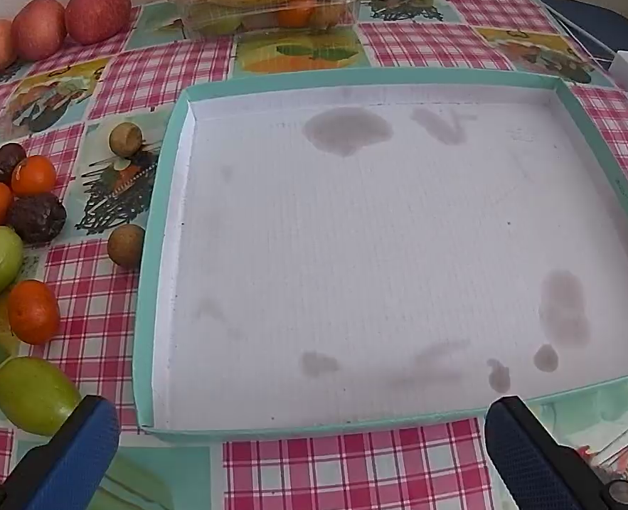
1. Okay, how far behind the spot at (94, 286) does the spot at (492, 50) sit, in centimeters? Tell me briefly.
11.9 centimetres more distance.
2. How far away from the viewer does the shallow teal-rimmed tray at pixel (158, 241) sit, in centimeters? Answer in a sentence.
That's 22.0 centimetres.
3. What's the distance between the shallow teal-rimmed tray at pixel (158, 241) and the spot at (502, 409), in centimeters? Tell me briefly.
~18.5 centimetres
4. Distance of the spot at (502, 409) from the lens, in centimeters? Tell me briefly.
9.3 centimetres.
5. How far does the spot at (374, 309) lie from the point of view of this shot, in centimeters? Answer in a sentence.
It's roughly 22.0 centimetres from the lens.
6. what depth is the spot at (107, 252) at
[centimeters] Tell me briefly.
24.9 centimetres from the camera.
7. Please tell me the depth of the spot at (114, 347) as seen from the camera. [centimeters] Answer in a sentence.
The spot at (114, 347) sits about 21.5 centimetres away.
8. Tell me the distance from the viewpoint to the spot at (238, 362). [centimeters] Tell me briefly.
About 20.7 centimetres.
